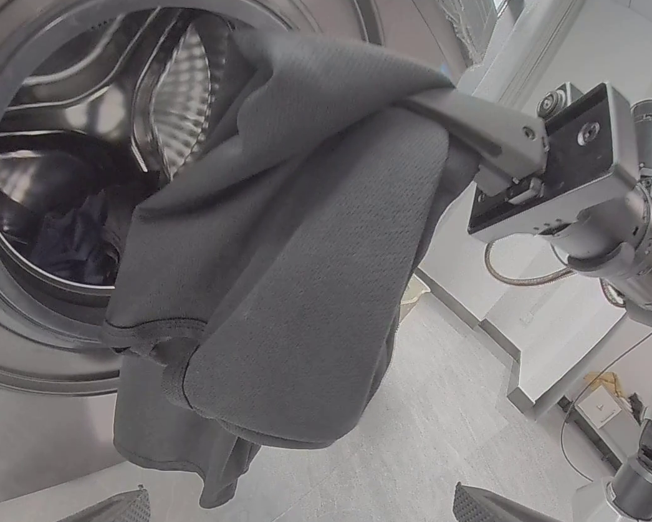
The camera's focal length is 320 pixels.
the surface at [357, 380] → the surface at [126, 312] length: 0.132 m.
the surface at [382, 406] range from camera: 0.952 m.
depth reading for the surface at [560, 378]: 1.478 m.
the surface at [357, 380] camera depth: 0.133 m.
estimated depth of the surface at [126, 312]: 0.161 m.
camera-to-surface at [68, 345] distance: 0.234 m.
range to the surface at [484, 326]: 2.482 m.
